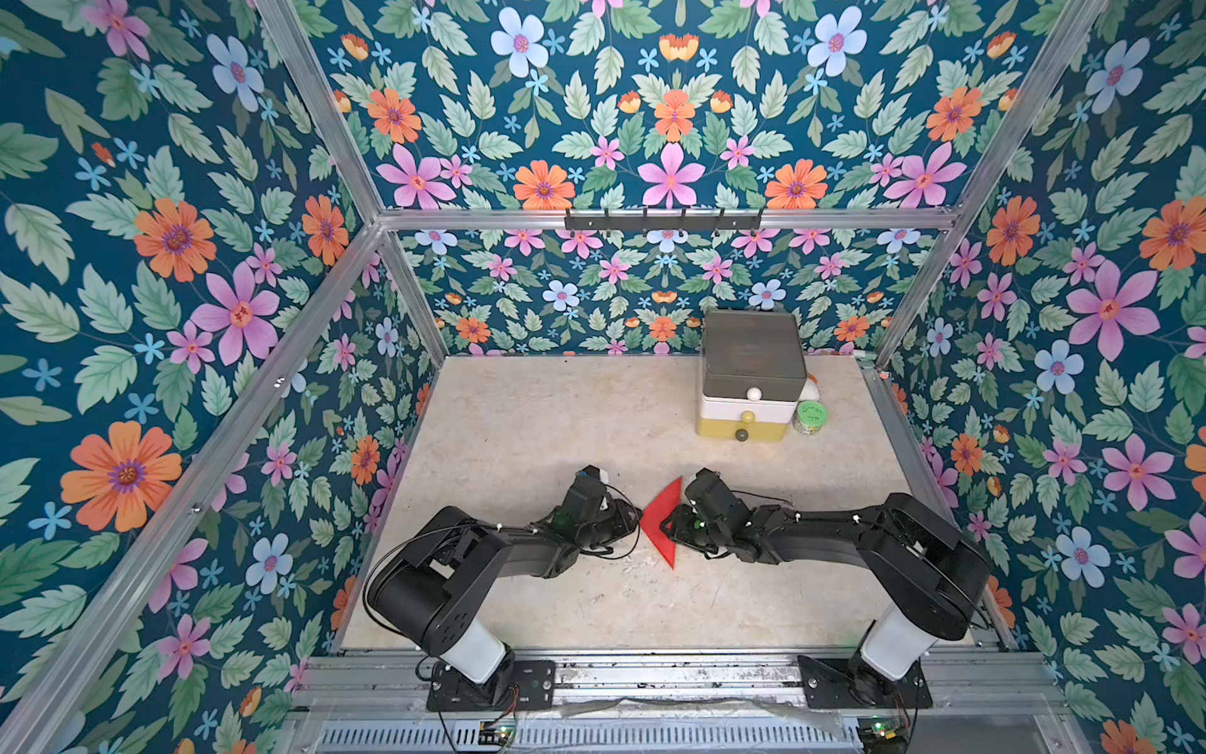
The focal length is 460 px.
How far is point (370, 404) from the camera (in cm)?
97.2
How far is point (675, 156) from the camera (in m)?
0.860
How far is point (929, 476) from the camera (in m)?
1.053
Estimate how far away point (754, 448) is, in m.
1.038
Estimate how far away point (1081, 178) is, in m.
0.713
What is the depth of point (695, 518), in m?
0.810
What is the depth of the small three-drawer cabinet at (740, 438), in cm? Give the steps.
Opposite edges: (695, 433), (785, 442)
Physical size ≈ 20.6 cm
Size in pixels = √((785 - 695)² + (442 - 433)²) = 90 px
Distance from the camera = focal length · physical size / size in pixels = 460 · 20.6 / 90 = 105.3 cm
